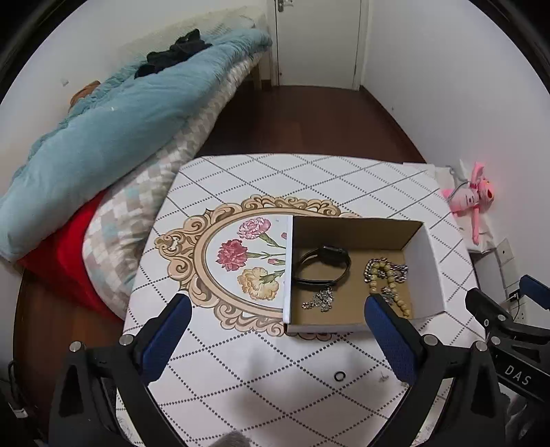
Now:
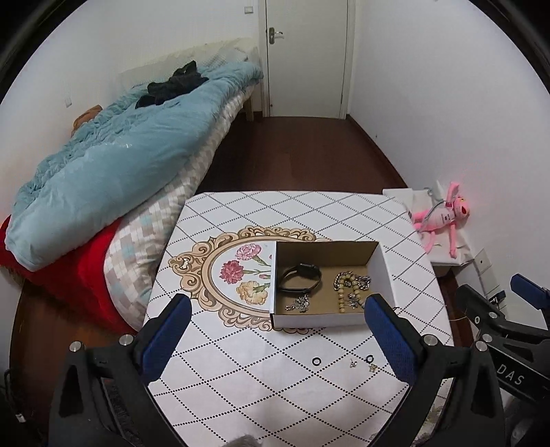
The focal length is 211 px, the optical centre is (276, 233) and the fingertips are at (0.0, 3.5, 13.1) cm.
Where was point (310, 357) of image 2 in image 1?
[332, 371]
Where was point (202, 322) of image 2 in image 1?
[194, 322]
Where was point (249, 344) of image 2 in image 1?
[254, 352]
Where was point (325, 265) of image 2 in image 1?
[353, 248]
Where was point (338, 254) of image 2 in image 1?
[370, 235]
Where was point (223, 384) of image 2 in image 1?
[220, 402]
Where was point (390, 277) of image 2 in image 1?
[437, 268]
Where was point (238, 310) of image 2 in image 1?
[239, 307]
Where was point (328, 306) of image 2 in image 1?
[357, 303]
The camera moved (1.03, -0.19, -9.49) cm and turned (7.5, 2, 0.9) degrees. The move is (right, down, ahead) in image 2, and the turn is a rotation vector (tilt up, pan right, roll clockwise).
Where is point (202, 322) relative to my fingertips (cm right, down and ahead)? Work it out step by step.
In image 1: (194, 322)
Lens distortion: significant, but it mostly cancels in the depth
Without the rotation = (194, 322) rotated by (-7.5, -2, -0.9) degrees = (181, 360)
Parallax in y = 360 - 322 = 38 px
Pixels from centre = 360 - 233 = 127 px
Depth = (focal length × move down - pixels from centre × move ahead) / parallax = (211 × (-0.19) - 127 × (-9.49)) / 38 = (-40.09 - (-1205.23)) / 38 = 1165.14 / 38 = 30.7 cm
Right of the camera ≈ -12.0 cm
Down from the camera ≈ 14.6 cm
From the fingertips = (right, down, depth) - fingertips = (-12.0, 14.6, 30.7) - (0.0, 3.5, 13.1) = (-12.0, 11.1, 17.6) cm
Would the fingertips close on that exact spot? no
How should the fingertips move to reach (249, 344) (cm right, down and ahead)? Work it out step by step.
In image 1: (254, 352)
Lens distortion: significant, but it mostly cancels in the depth
Without the rotation = (254, 352) rotated by (-7.5, -2, -0.9) degrees = (246, 393)
Parallax in y = 393 - 344 = 49 px
Pixels from centre = 393 - 233 = 160 px
Depth = (focal length × move down - pixels from centre × move ahead) / parallax = (211 × (-0.19) - 160 × (-9.49)) / 49 = (-40.09 - (-1518.4)) / 49 = 1478.31 / 49 = 30.2 cm
Right of the camera ≈ -4.2 cm
Down from the camera ≈ 17.6 cm
From the fingertips = (right, down, depth) - fingertips = (-4.2, 17.6, 30.2) - (0.0, 3.5, 13.1) = (-4.2, 14.1, 17.1) cm
Would the fingertips close on that exact spot? no
